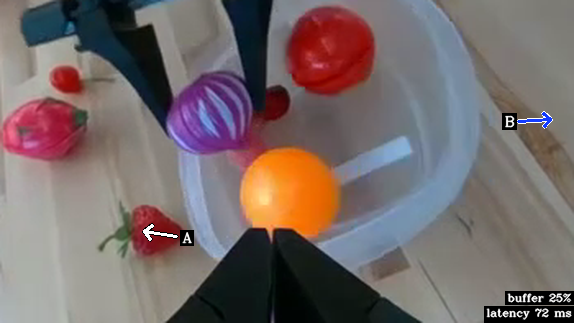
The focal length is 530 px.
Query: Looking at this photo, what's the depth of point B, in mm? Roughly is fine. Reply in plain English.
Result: Its depth is about 311 mm.
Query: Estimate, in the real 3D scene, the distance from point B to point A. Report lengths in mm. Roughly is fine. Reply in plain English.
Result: roughly 248 mm
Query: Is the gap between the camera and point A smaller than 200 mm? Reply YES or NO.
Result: NO
